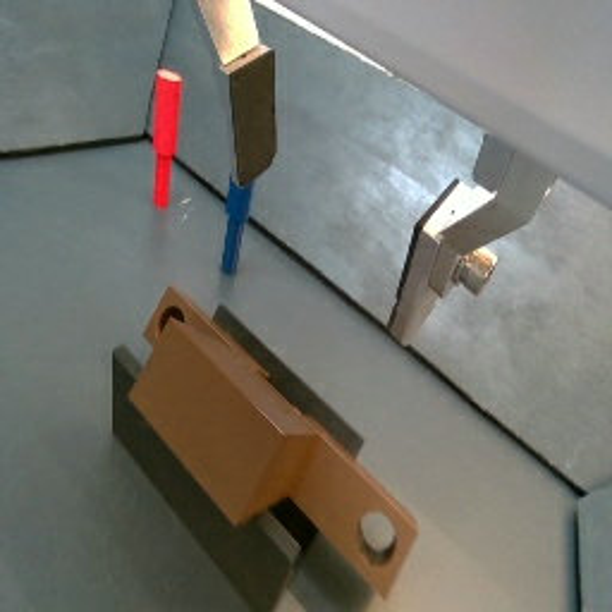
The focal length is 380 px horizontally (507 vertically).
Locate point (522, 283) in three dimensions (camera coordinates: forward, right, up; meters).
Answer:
(0.349, 0.210, 0.018)

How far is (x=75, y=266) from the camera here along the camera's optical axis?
298 millimetres

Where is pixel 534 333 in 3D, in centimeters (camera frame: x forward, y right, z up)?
(33.7, 21.3, -1.7)

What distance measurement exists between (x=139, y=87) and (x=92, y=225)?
0.212 m

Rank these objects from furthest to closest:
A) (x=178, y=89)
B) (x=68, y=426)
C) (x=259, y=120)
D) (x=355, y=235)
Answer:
(x=355, y=235) → (x=178, y=89) → (x=68, y=426) → (x=259, y=120)

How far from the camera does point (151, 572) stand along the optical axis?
18.0 centimetres

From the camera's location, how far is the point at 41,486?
0.621ft

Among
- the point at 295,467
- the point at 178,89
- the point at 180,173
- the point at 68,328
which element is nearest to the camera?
the point at 295,467

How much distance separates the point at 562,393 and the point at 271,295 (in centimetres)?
26.5

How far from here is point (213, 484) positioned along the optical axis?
5.36 inches

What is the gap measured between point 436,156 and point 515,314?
0.146m

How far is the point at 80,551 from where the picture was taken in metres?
0.176

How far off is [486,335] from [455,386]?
46 millimetres

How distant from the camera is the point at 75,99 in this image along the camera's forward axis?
413mm

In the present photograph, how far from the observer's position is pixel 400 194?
1.292 ft

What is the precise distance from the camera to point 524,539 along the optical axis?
0.261 meters

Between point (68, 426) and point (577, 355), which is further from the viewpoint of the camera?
point (577, 355)

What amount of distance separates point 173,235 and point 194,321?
164 mm

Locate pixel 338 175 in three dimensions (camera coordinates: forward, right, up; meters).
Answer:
(0.414, 0.043, 0.110)

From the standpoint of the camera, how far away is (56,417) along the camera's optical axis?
0.215 metres

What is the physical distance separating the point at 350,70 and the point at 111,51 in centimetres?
29.0

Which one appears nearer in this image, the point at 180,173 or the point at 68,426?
the point at 68,426

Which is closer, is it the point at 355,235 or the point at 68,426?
the point at 68,426
